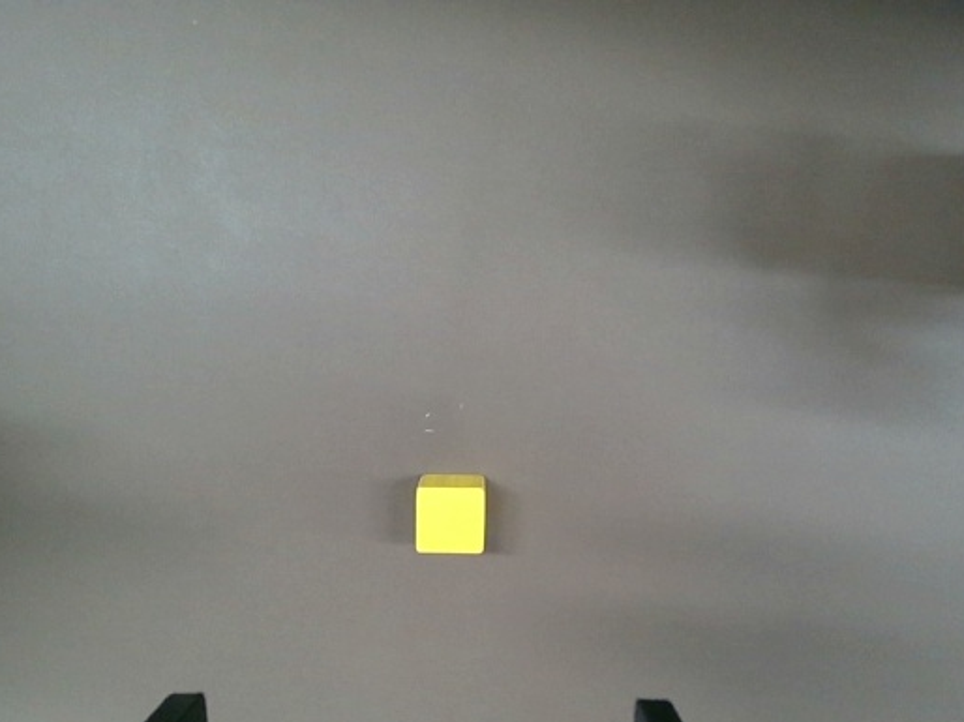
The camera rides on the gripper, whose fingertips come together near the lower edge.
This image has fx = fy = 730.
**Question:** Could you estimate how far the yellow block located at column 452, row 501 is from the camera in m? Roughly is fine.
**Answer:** 0.51

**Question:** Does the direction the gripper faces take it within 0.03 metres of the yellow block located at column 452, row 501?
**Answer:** Yes.

